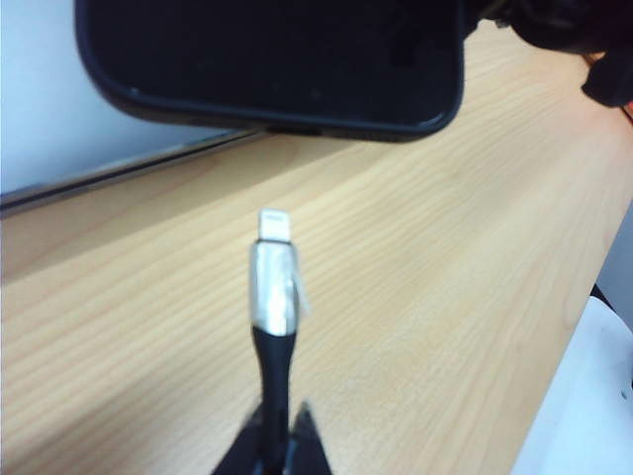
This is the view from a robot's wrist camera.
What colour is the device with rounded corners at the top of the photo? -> The device is black.
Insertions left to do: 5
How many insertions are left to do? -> 5 insertions
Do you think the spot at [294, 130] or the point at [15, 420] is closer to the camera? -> the spot at [294, 130]
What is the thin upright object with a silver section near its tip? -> A charging cable's connector
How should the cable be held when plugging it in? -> By the connector's housing, keeping it straight
